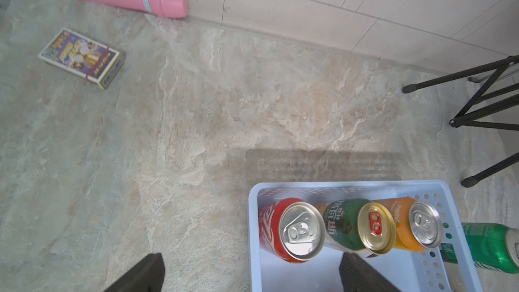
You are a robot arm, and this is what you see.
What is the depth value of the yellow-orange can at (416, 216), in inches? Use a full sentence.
From the viewpoint of this photo, the yellow-orange can at (416, 216) is 9.4 inches away.
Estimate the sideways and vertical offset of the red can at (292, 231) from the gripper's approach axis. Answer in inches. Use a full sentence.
In the gripper's own frame, pointing the fingers straight at the red can at (292, 231) calls for a shift of 1.6 inches to the right and 2.7 inches down.
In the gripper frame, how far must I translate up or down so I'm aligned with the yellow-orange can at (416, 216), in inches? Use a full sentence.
The up/down move of the end effector in its own frame that lines it up with the yellow-orange can at (416, 216) is 3.5 inches down.
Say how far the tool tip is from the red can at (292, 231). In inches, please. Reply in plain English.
Distance from the fingertips to the red can at (292, 231): 4.4 inches.
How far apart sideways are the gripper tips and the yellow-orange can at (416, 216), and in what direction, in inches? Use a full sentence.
Relative to the jaws, the side-to-side position of the yellow-orange can at (416, 216) is 8.0 inches to the right.
